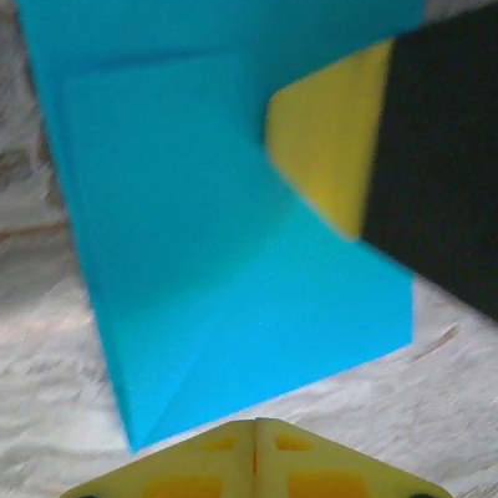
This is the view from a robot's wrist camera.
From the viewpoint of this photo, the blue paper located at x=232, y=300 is thirteen centimetres away.
